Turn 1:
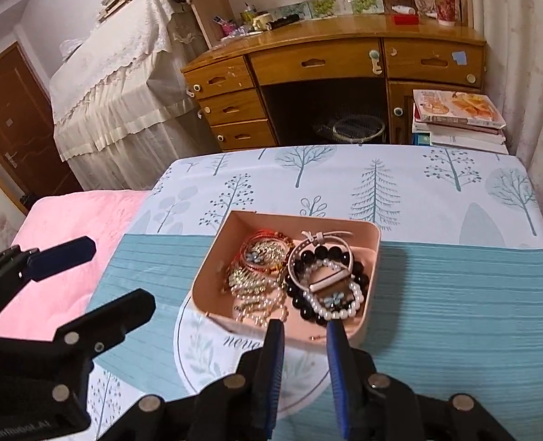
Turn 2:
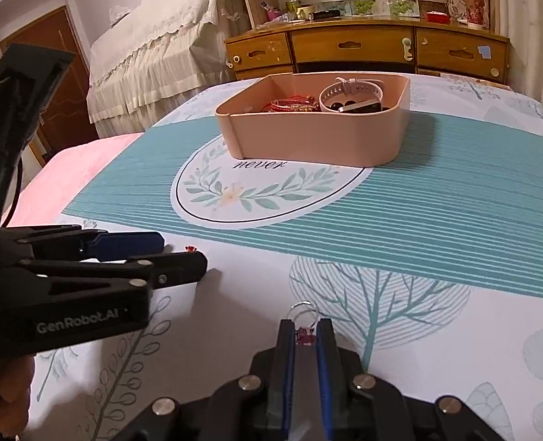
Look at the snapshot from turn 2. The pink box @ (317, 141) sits 21.8 cm from the camera.
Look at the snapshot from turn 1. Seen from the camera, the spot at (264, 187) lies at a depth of 42.5 cm.
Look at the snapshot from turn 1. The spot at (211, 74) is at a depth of 106.9 cm.
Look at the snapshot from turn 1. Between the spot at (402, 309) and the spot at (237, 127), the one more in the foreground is the spot at (402, 309).
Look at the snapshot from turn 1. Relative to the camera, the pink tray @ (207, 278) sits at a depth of 29.8 cm.
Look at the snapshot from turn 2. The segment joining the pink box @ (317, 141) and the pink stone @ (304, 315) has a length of 14.1 cm.
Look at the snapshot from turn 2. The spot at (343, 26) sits 85.7 cm from the camera.
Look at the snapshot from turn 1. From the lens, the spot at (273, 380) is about 7.7 cm away.
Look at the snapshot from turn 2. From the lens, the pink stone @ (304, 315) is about 13.5 cm away.
